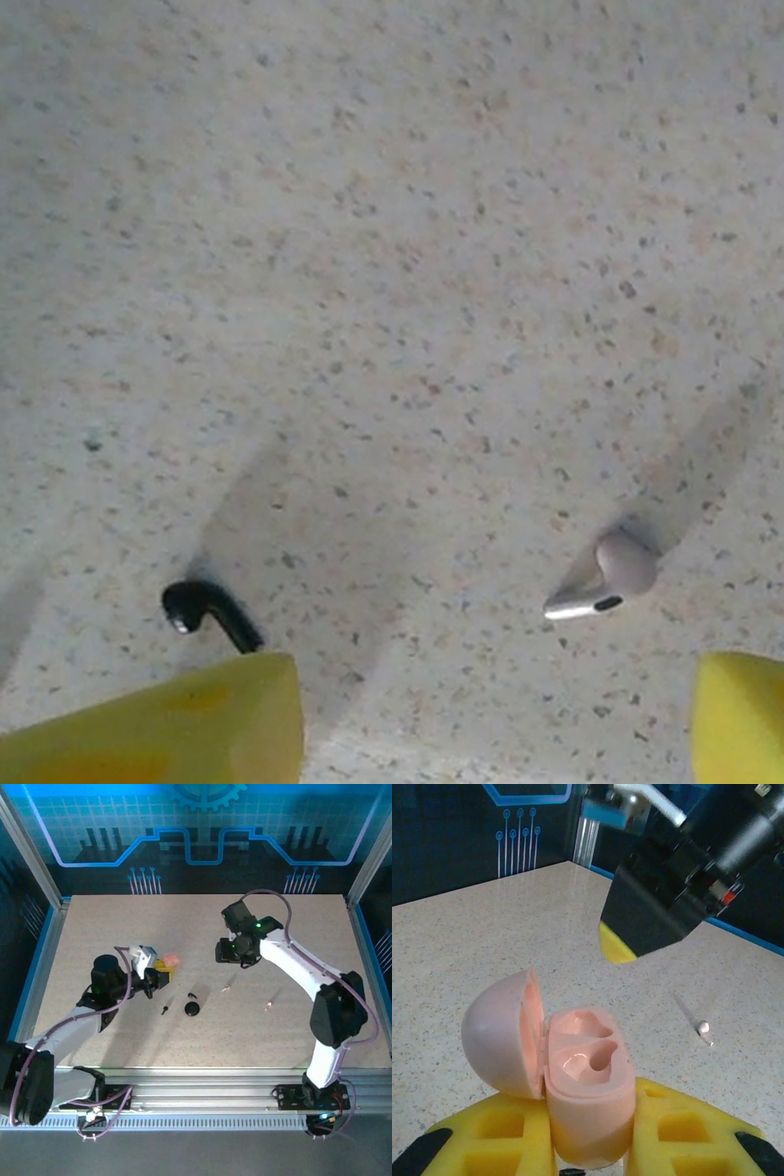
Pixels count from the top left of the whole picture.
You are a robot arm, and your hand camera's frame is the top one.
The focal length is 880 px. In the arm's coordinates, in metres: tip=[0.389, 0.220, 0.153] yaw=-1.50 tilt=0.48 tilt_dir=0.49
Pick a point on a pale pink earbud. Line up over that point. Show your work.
Pale pink earbud: pixel (608, 577)
Where the gripper would land: (604, 486)
Error right in the picture ≈ 0.001 m
Error up in the picture ≈ -0.024 m
Picture right, in the arm's axes = (cos(yaw), sin(yaw)) = (cos(-1.50), sin(-1.50)) = (0.071, -0.997)
Picture up, in the arm's axes = (-sin(yaw), cos(yaw)) = (0.997, 0.071)
Move = error right · picture right + error up · picture up = 0.001 · (0.071, -0.997) + (-0.024) · (0.997, 0.071) = (-0.024, -0.003) m
Target = tip + move = (0.389, 0.220) + (-0.024, -0.003) = (0.365, 0.217) m
Length of the move = √((-0.024)² + (-0.003)²) = 0.024 m
Lined up before the move (within 0.02 m)? 0.024 ≥ 0.02, so no
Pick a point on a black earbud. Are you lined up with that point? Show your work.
Black earbud: pixel (211, 610)
Where the gripper would land: (604, 486)
Error right in the picture ≈ -0.114 m
Error up in the picture ≈ -0.039 m
Picture right, in the arm's axes = (cos(yaw), sin(yaw)) = (cos(-1.50), sin(-1.50)) = (0.071, -0.997)
Picture up, in the arm's axes = (-sin(yaw), cos(yaw)) = (0.997, 0.071)
Move = error right · picture right + error up · picture up = -0.114 · (0.071, -0.997) + (-0.039) · (0.997, 0.071) = (-0.047, 0.111) m
Target = tip + move = (0.389, 0.220) + (-0.047, 0.111) = (0.342, 0.331) m
Length of the move = √((-0.047)² + 0.111²) = 0.121 m
Lined up (within 0.02 m)? 0.121 ≥ 0.02, so no
